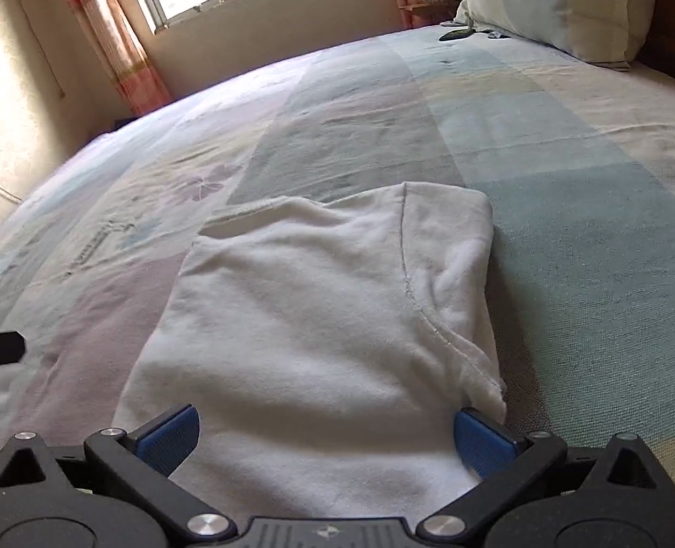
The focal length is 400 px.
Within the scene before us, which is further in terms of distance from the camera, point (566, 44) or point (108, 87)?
point (108, 87)

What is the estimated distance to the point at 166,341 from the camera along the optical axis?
0.227 m

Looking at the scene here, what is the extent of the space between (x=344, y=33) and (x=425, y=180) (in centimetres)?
232.3

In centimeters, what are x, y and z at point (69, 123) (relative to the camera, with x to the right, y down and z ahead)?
(-179.5, -107.8, 214.7)

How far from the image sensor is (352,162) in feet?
1.342

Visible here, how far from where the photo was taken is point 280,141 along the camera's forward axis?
20.93 inches

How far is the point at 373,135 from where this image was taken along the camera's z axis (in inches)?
17.97

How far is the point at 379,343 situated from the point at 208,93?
1.410 metres

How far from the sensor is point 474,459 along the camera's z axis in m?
0.107

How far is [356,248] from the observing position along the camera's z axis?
23.1 centimetres

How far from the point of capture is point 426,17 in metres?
1.865

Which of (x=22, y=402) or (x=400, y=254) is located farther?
(x=22, y=402)

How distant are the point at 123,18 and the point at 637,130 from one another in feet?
9.385

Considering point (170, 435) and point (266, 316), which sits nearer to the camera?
point (170, 435)

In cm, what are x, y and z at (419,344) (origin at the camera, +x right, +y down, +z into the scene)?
(3.5, 2.9, 16.6)

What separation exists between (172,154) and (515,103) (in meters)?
0.582

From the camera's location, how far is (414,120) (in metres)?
0.463

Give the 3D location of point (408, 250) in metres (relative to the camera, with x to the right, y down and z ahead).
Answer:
(0.038, -0.013, 0.215)

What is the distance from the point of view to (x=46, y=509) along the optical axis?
1.83 inches

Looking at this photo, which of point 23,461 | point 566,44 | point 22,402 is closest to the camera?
point 23,461

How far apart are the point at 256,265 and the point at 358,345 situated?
0.102 meters

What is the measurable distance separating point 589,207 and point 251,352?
25.3cm

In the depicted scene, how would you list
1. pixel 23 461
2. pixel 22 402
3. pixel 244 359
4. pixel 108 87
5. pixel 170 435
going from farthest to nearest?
1. pixel 108 87
2. pixel 22 402
3. pixel 244 359
4. pixel 170 435
5. pixel 23 461
